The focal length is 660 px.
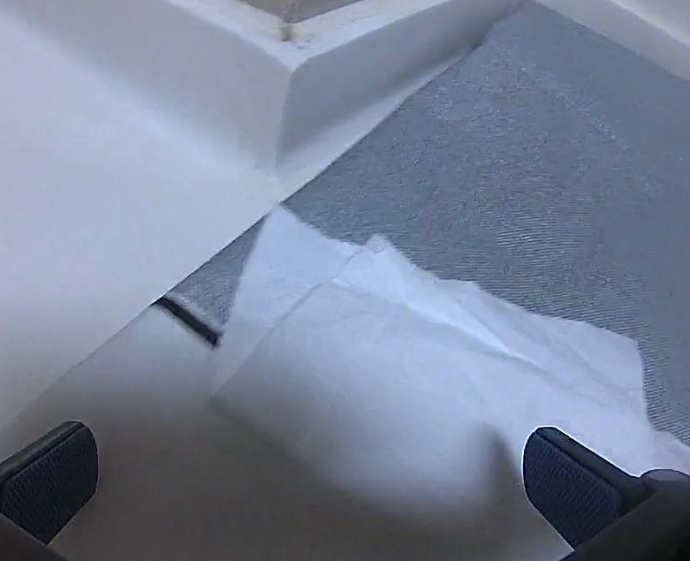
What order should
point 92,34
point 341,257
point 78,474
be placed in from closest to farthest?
point 78,474
point 341,257
point 92,34

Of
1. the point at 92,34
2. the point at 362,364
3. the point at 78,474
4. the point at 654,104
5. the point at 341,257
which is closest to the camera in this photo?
the point at 78,474

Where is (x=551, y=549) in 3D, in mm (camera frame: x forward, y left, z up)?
(157, -55, -70)

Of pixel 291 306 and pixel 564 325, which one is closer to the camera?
pixel 291 306

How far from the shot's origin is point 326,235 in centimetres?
20.8

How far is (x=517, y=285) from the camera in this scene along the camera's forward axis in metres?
0.221

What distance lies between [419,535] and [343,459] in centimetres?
2.7

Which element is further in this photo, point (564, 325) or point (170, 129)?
point (170, 129)

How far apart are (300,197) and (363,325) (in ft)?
0.182

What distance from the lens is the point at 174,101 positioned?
0.834ft

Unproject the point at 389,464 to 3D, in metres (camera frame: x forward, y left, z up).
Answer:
(0.162, -0.011, -0.046)

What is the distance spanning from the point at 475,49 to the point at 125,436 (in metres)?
0.257

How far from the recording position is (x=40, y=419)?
0.153 meters

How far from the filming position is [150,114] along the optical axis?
10.29 inches

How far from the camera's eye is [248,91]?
0.231m

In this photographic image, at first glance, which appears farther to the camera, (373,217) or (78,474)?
(373,217)

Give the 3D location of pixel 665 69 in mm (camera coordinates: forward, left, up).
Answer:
(337, -187, 121)

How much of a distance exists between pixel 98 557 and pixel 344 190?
14.5 centimetres

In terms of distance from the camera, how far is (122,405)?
16.0 cm

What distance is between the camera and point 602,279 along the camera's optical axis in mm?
234

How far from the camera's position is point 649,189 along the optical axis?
0.889 feet

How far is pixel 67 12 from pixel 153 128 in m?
0.082

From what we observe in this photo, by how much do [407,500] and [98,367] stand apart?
0.287ft
